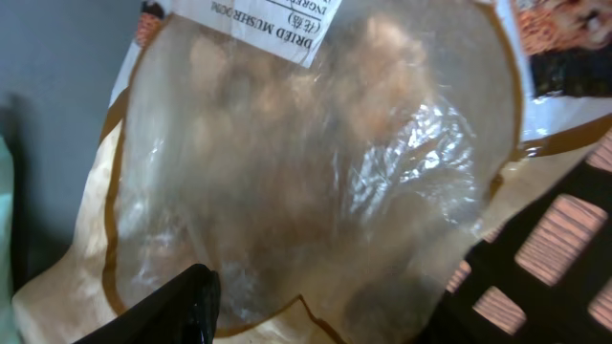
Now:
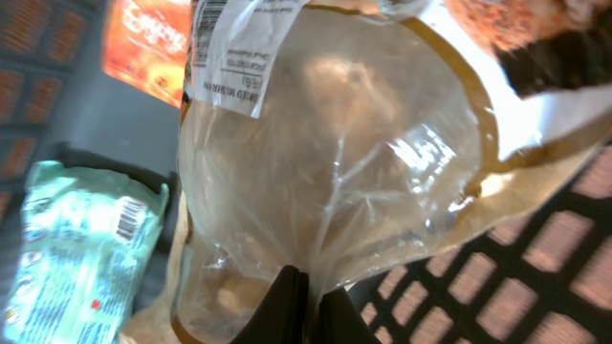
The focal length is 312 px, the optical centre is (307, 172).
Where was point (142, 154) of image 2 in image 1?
out of view
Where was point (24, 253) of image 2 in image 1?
out of view
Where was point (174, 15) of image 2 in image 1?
out of view
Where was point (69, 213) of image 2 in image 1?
out of view
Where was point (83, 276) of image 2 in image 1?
out of view
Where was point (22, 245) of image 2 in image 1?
out of view
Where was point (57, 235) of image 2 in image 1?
out of view
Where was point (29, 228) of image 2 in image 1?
out of view
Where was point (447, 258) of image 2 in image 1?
[575, 248]
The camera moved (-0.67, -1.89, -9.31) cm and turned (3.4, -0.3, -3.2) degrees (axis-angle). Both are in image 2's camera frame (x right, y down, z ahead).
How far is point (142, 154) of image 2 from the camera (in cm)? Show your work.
Same point in image 1: out of view, so can't triangulate
Depth by eye ≈ 20.1 cm
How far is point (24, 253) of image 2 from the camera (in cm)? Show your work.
Same point in image 1: out of view, so can't triangulate
Depth by eye ≈ 18.6 cm
